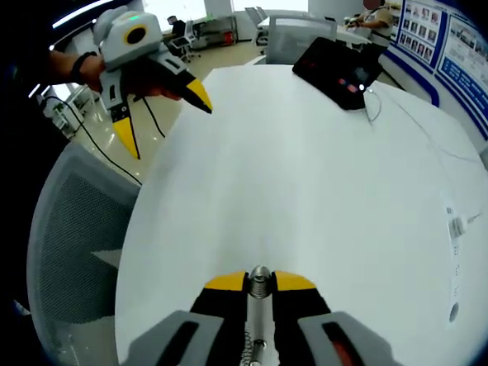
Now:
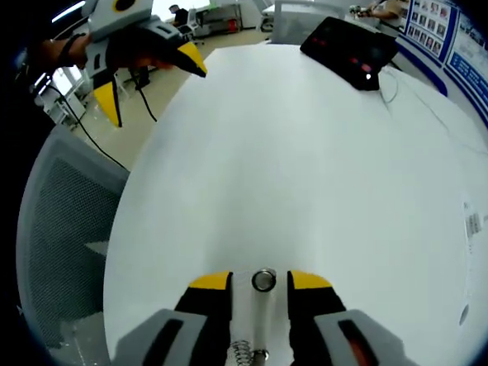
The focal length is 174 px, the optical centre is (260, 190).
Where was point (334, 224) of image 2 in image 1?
[320, 232]
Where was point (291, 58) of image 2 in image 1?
[283, 79]
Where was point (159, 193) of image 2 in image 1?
[170, 208]
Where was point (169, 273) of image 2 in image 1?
[181, 277]
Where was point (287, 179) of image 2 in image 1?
[280, 195]
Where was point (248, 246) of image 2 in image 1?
[248, 251]
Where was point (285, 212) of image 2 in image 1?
[279, 223]
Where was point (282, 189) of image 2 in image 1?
[276, 204]
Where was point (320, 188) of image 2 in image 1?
[308, 202]
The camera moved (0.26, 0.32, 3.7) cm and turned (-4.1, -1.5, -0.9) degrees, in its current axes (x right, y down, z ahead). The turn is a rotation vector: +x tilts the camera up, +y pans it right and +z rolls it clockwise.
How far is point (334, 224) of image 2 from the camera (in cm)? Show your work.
Match in image 1: (320, 232)
Lens distortion: too large to triangulate
Estimated depth ≈ 16.4 cm
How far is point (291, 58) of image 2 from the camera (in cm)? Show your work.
Match in image 1: (283, 79)
Lens distortion: too large to triangulate
Estimated depth ≈ 32.7 cm
